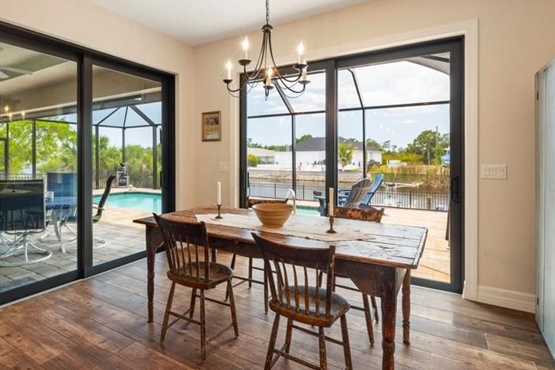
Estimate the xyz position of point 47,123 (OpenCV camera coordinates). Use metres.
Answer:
(-2.26, -0.60, 2.95)

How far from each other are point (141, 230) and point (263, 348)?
8.57 feet

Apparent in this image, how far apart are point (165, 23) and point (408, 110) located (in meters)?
2.91

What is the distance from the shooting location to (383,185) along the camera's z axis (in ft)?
13.2

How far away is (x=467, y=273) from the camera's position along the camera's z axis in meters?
3.20

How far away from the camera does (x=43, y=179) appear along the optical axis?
2938mm

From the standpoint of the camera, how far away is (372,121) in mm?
3840

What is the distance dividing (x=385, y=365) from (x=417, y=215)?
9.89 feet

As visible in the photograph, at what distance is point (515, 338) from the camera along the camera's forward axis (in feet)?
8.46

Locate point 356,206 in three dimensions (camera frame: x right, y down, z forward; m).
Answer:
(0.75, 0.20, 3.39)

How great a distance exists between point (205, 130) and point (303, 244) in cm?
297

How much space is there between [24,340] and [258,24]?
3735 mm

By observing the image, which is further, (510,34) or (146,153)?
(146,153)

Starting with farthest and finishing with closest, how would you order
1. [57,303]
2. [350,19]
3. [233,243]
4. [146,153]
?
[146,153] → [350,19] → [57,303] → [233,243]

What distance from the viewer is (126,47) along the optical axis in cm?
342

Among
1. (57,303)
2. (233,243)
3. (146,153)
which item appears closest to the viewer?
(233,243)

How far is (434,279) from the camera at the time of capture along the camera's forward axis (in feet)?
11.7

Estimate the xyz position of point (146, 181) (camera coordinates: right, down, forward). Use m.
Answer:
(-1.72, -0.05, 4.13)

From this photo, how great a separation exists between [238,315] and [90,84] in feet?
8.93

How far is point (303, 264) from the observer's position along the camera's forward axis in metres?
1.64

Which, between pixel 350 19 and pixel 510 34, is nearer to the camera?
pixel 510 34

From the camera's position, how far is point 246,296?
3.06 metres

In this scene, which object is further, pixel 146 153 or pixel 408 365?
pixel 146 153
